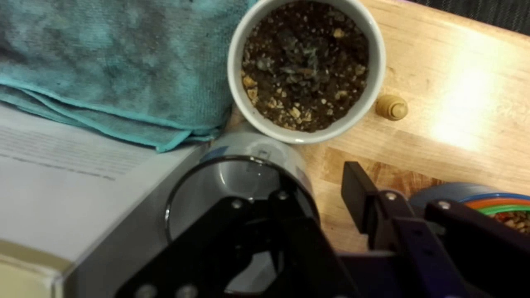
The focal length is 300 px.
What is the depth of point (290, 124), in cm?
18.2
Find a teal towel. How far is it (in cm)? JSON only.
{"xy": [120, 61], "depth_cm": 19.7}
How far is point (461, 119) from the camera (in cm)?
20.2
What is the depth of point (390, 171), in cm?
21.7
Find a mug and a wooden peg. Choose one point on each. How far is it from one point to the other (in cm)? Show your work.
Mug: at (265, 149), depth ≈ 15.7 cm
Wooden peg: at (391, 106), depth ≈ 18.6 cm
Gap in the image plane ≈ 8.1 cm
Depth gap = 18.6 - 15.7 = 2.9 cm
Straight-line distance = sqrt(gap in the image plane^2 + depth gap^2) = sqrt(8.1^2 + 2.9^2) = 8.6 cm
